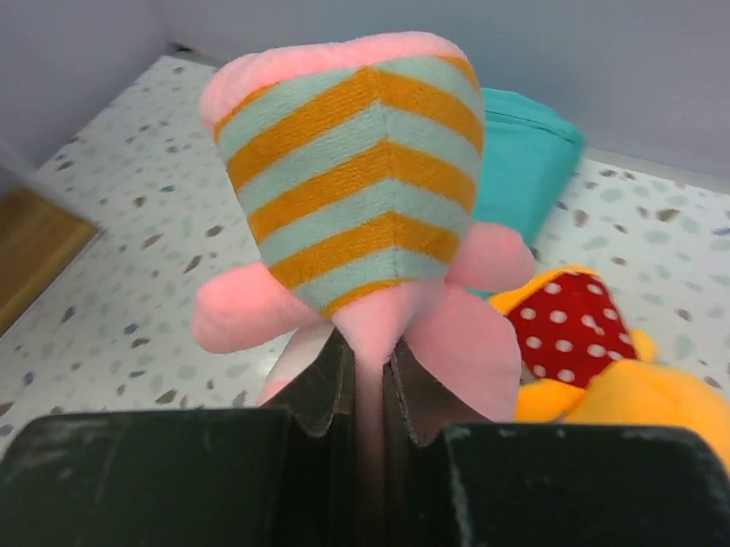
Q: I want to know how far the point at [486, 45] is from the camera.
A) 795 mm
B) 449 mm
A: B
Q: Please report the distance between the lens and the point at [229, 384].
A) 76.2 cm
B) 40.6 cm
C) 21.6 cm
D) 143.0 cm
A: B
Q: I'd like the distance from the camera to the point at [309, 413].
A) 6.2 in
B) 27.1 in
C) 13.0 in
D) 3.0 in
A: D
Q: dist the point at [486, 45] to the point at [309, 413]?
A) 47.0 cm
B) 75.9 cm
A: A
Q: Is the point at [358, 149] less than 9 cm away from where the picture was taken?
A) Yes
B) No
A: B
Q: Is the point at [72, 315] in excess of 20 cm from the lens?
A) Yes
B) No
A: A
